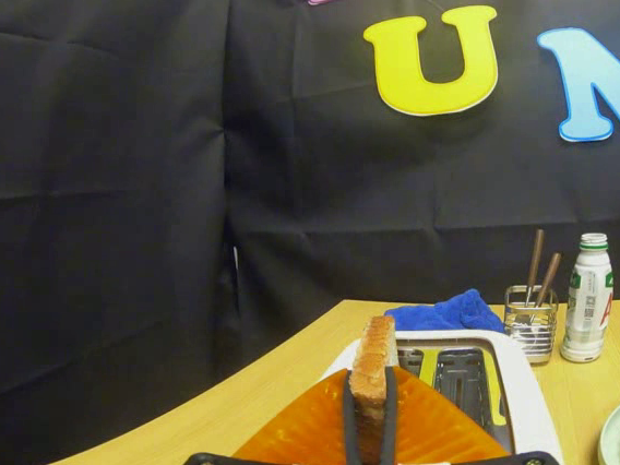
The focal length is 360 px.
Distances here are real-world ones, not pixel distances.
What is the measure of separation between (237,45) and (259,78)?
0.185 metres

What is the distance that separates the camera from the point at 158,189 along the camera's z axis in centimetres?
81.6

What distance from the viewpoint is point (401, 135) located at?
29.41 inches

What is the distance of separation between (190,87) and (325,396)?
3.217ft

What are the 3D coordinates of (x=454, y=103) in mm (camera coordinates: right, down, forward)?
(297, -319, 669)

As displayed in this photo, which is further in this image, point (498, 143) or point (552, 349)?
point (498, 143)

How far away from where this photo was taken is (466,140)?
0.671 m

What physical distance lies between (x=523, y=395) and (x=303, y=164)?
81.4cm

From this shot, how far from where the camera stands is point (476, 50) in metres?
0.623

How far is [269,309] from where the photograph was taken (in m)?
1.015

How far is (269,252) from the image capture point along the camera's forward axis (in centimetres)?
98.3

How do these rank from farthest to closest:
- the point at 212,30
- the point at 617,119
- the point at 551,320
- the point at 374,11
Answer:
the point at 212,30 → the point at 374,11 → the point at 617,119 → the point at 551,320

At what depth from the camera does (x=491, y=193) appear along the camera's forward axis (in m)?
0.654

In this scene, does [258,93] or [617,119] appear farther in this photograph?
[258,93]

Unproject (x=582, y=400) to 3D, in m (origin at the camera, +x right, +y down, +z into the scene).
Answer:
(0.311, 0.236, 0.288)

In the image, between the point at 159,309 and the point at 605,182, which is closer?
the point at 605,182

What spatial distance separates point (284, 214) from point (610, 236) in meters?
0.777

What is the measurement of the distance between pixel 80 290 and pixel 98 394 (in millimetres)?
267

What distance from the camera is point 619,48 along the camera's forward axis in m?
0.432

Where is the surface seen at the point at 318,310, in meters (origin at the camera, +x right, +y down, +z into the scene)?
(0.017, 0.235, 0.925)

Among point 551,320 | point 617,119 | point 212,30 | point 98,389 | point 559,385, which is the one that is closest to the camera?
point 559,385

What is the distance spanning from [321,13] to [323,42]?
0.120m

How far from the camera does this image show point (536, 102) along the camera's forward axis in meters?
0.574
